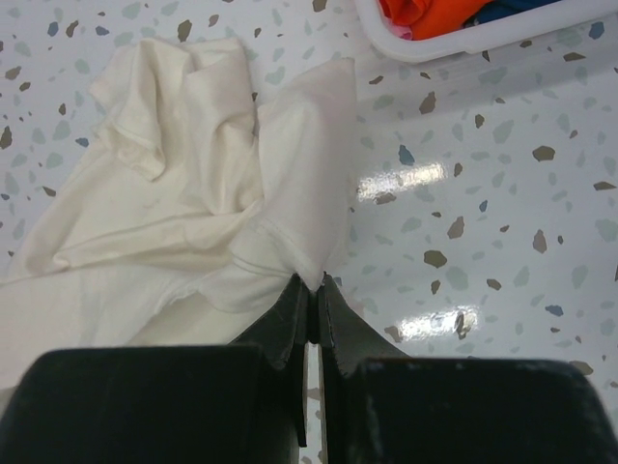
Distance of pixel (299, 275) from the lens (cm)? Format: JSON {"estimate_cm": 14}
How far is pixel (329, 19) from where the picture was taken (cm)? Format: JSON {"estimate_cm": 37}
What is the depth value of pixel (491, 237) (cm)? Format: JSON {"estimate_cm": 35}
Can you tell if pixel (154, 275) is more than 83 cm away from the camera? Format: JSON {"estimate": false}
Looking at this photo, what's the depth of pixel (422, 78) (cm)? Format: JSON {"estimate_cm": 36}
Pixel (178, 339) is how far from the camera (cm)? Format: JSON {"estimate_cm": 34}
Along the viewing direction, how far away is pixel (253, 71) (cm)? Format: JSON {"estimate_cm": 38}
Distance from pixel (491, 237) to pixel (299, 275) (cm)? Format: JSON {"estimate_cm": 27}
